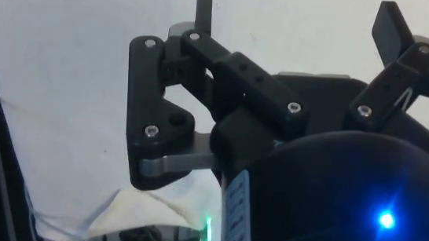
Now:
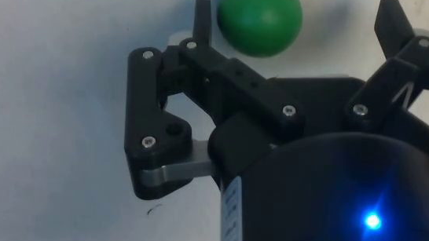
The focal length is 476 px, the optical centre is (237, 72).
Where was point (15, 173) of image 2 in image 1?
[108, 6]
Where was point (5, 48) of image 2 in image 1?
out of view
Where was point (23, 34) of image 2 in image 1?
out of view
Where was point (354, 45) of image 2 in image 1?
out of view
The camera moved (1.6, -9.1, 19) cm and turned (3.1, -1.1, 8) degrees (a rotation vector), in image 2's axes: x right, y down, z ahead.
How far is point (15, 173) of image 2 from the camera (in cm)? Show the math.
Match in image 1: (108, 6)
Lens distortion: small
With the camera's turn undone = (108, 6) rotated by (-3.1, 1.1, -8) degrees = (112, 50)
Disparity in y = 50 - 173 = -123 px
Pixels from centre = 50 - 72 = -22 px
Depth = (focal length * move down - pixels from centre * move ahead) / disparity = (476 * (-9.1) - (-22) * 19) / (-123) = (-4331.6 - (-418)) / (-123) = -3913.6 / (-123) = 31.8 cm
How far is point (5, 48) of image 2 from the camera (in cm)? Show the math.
Match in image 1: out of view, so can't triangulate
Depth by eye ~ 26.4 cm
